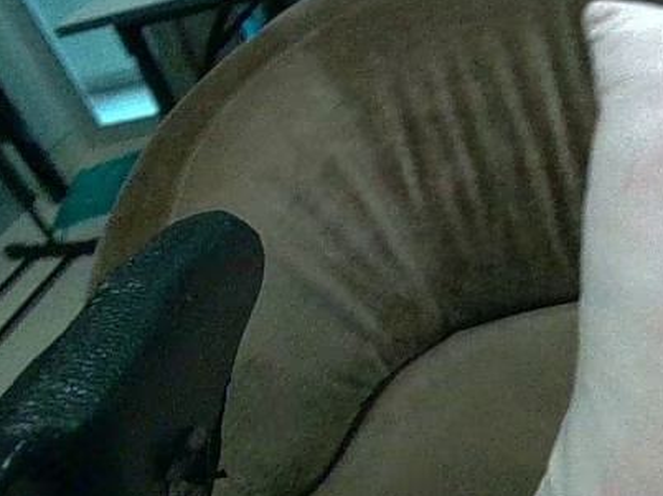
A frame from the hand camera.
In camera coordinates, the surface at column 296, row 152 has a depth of 0.600 meters.
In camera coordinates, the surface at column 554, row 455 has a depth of 0.440 meters.
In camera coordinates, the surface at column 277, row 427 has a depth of 0.567 meters.
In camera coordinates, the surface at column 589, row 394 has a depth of 0.391 meters.
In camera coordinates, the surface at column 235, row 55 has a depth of 0.656 meters.
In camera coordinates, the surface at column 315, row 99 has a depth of 0.612 meters.
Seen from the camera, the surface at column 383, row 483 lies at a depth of 0.582 meters.
